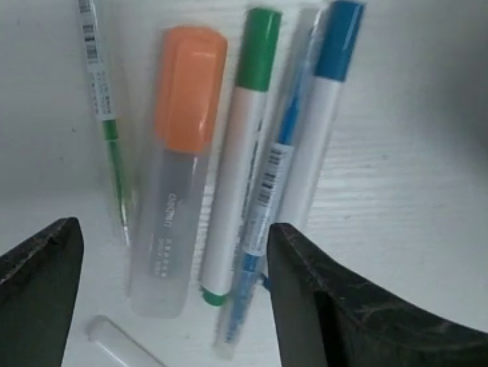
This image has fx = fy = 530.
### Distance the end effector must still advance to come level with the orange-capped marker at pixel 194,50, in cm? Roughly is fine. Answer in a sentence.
Depth-wise, along the approach, the orange-capped marker at pixel 194,50 lies in front of the fingers by 7cm.

